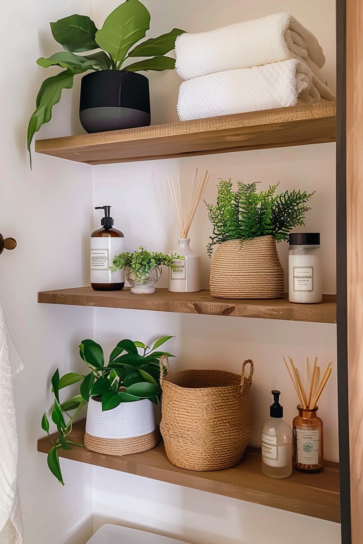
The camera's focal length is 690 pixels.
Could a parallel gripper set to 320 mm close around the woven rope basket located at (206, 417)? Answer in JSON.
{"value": true}

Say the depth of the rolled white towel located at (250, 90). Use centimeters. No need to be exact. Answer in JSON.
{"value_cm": 140}

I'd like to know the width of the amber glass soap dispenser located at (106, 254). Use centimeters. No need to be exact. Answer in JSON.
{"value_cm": 7}

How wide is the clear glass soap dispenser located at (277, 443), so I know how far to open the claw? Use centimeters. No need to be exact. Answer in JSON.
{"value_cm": 6}

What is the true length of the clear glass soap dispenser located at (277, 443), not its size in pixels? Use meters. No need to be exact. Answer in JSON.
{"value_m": 0.19}

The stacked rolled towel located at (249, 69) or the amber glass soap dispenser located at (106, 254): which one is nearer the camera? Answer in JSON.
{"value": "stacked rolled towel"}

